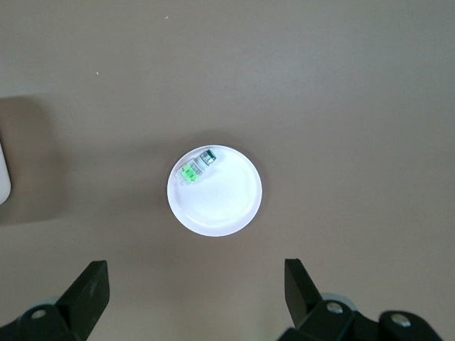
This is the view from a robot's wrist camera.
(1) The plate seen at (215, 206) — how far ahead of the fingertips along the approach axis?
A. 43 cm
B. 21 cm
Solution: A.
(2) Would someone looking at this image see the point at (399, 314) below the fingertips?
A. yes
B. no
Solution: A.
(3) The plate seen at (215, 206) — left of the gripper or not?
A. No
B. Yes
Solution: A.
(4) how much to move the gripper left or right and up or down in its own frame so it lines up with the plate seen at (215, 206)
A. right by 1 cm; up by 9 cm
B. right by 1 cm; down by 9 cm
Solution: B.
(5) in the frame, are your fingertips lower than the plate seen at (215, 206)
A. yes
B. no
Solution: A.
